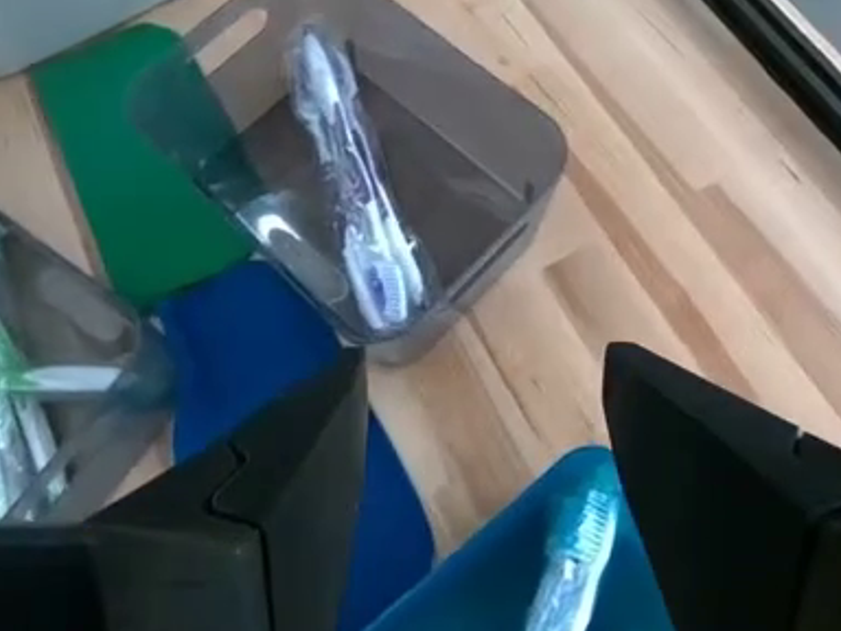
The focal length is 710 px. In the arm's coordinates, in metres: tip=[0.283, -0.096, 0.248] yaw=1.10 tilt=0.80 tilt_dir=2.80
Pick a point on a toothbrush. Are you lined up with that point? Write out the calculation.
Toothbrush: at (583, 524)
Where the gripper would land if lowered straight down: (519, 498)
Gap right in the image ~ 0.026 m
Gap up in the image ~ -0.011 m
Image right, in the arm's axes = (cos(yaw), sin(yaw)) = (cos(1.10), sin(1.10)) = (0.454, 0.891)
Image up, in the arm's axes = (-sin(yaw), cos(yaw)) = (-0.891, 0.454)
Move = gap right * image right + gap up * image up = 0.026 * (0.454, 0.891) + (-0.011) * (-0.891, 0.454) = (0.022, 0.018) m
New position = tip + move = (0.283, -0.096) + (0.022, 0.018) = (0.305, -0.078) m
Distance to move = sqrt(0.022**2 + 0.018**2) = 0.028 m
Lined up (within 0.02 m)? 0.028 >= 0.02, so no
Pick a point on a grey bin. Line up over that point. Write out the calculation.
Grey bin: at (471, 141)
Where the gripper would land if lowered straight down: (519, 498)
Gap right in the image ~ -0.019 m
Gap up in the image ~ 0.198 m
Image right, in the arm's axes = (cos(yaw), sin(yaw)) = (cos(1.10), sin(1.10)) = (0.454, 0.891)
Image up, in the arm's axes = (-sin(yaw), cos(yaw)) = (-0.891, 0.454)
Move = gap right * image right + gap up * image up = -0.019 * (0.454, 0.891) + 0.198 * (-0.891, 0.454) = (-0.185, 0.073) m
New position = tip + move = (0.283, -0.096) + (-0.185, 0.073) = (0.098, -0.023) m
Distance to move = sqrt((-0.185)**2 + 0.073**2) = 0.199 m
Already lined up (within 0.02 m)? 0.199 >= 0.02, so no
